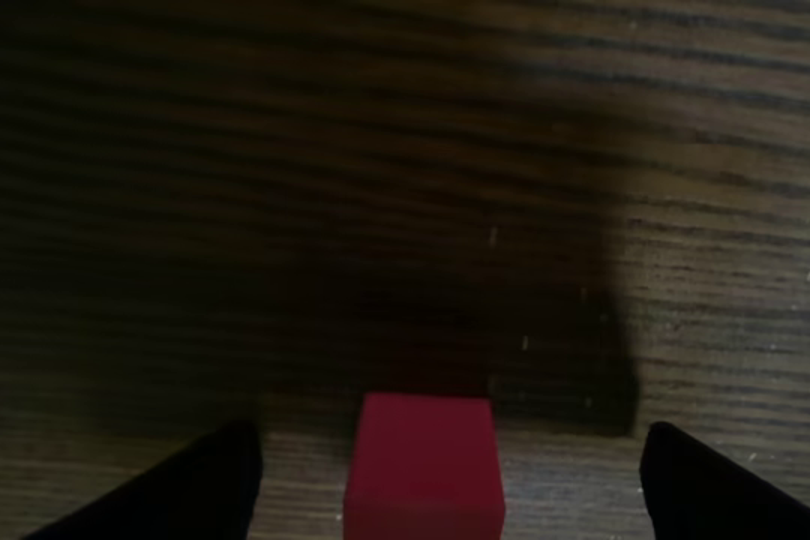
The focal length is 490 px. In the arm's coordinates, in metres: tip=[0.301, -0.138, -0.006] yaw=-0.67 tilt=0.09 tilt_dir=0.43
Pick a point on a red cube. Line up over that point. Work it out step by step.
Red cube: pixel (423, 465)
Going straight down, the gripper lands at: (447, 450)
Gap right in the image ≈ -0.004 m
Gap up in the image ≈ 0.008 m (as if seen from straight overhead; perspective puts the point's pixel below the landing spot)
Image right, in the arm's axes = (cos(yaw), sin(yaw)) = (cos(-0.67), sin(-0.67)) = (0.784, -0.621)
Image up, in the arm's axes = (-sin(yaw), cos(yaw)) = (0.621, 0.784)
Move = gap right × image right + gap up × image up = -0.004 × (0.784, -0.621) + 0.008 × (0.621, 0.784) = (0.002, 0.009) m
New position = tip + move = (0.301, -0.138) + (0.002, 0.009) = (0.303, -0.129) m
Length of the move = √(0.002² + 0.009²) = 0.009 m
Lined up to begin with (within 0.02 m)? 0.009 < 0.02, so yes
